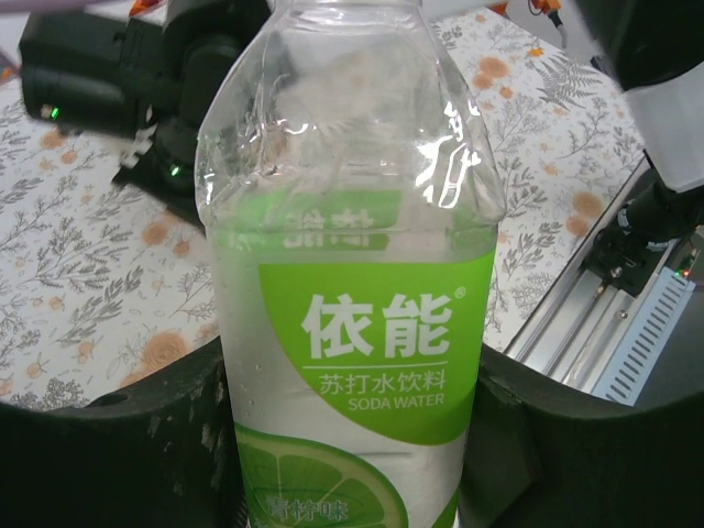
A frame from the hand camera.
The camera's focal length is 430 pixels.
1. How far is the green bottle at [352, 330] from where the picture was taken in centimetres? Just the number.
7.4
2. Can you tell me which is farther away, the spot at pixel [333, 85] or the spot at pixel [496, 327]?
spot at pixel [496, 327]
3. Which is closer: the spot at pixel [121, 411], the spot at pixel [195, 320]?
spot at pixel [121, 411]
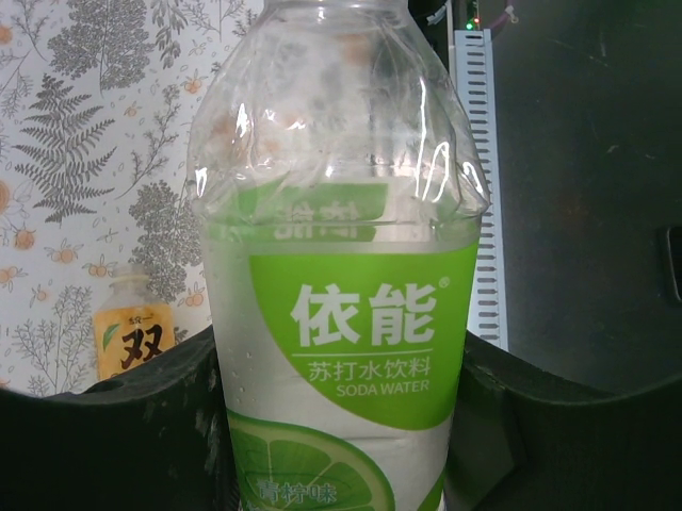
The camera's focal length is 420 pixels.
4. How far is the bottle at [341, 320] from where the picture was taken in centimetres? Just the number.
7.3
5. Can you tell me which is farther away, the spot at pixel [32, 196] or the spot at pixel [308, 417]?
spot at pixel [32, 196]
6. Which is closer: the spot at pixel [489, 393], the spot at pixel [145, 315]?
spot at pixel [489, 393]
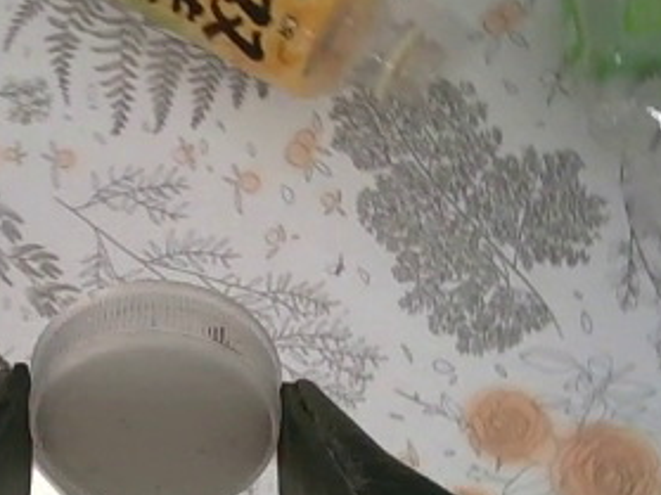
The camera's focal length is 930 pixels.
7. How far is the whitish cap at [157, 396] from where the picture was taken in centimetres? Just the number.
13.4
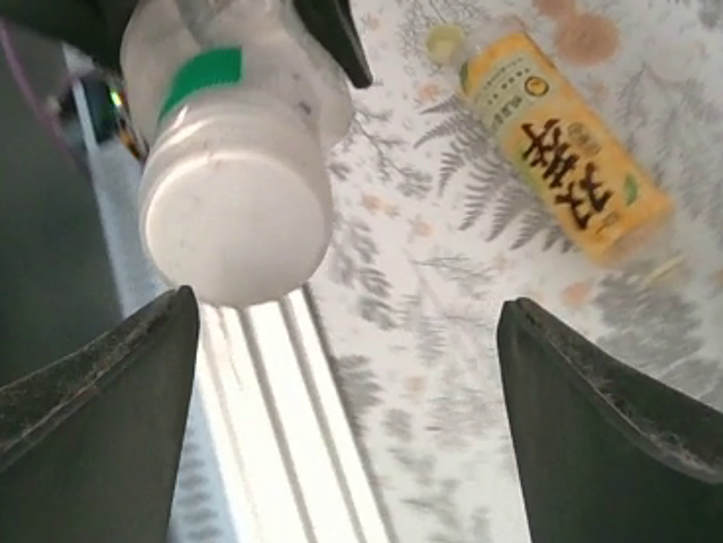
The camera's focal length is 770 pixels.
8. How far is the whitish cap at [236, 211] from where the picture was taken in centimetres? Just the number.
15.2
